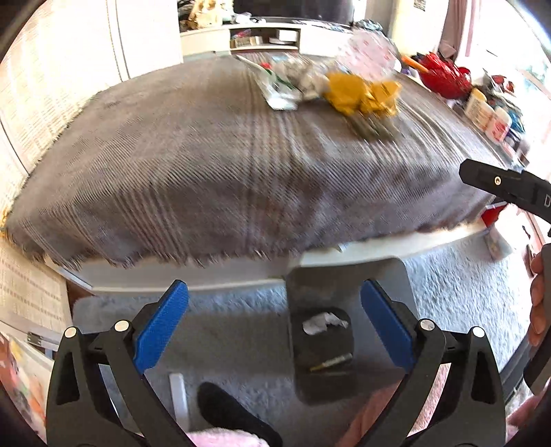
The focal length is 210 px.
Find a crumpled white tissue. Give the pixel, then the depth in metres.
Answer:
(324, 323), 0.409 metres

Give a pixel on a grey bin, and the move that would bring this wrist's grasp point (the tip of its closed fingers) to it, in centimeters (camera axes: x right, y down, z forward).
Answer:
(348,285), offset (9.9, 5.3, 13.9)

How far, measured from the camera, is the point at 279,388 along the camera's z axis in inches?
13.99

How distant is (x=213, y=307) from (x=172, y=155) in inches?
15.24

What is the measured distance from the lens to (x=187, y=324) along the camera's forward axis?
1.398ft

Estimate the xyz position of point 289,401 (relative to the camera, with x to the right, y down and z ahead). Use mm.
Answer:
(28, 392, 336)

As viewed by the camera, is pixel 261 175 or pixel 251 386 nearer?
pixel 261 175

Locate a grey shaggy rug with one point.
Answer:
(458, 285)

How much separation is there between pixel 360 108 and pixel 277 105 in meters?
0.10

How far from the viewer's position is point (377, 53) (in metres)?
0.16

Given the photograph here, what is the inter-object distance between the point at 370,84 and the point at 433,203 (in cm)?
19.4

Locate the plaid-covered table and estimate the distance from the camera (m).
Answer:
(207,165), 0.167 m

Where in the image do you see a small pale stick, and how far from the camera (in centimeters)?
(332,363), 35.7 centimeters

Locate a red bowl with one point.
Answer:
[444, 79]

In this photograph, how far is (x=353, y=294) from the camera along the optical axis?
263 millimetres

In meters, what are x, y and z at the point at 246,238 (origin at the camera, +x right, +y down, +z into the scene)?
(-0.034, 0.020, 0.244)

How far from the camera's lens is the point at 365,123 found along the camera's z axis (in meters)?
0.20

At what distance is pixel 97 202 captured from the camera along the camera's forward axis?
15.4 centimetres

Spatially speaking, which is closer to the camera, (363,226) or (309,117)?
(309,117)

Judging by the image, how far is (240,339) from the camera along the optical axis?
41.8cm

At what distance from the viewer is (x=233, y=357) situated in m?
0.39

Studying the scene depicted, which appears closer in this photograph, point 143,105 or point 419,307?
point 143,105

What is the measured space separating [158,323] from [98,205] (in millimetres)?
163
